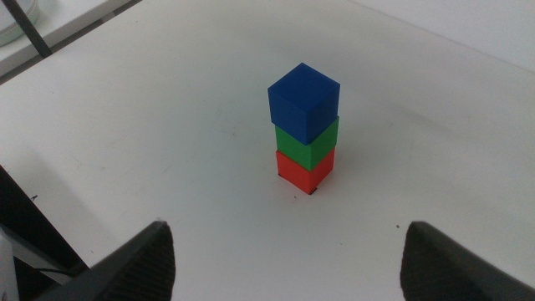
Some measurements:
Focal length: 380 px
How much farther forward along the gripper's axis is the green cube at (x=307, y=155) than the fingertips? I need it in centimetres.

27.4

Are the gripper and the green cube at (x=307, y=155) aligned to within 5 cm? (Y/N)

N

left shift needed to align gripper with the blue cube at (x=303, y=94)? (Y/N)

N

What depth does the camera see the blue cube at (x=303, y=94) at? I need it in centimetres.

35.0

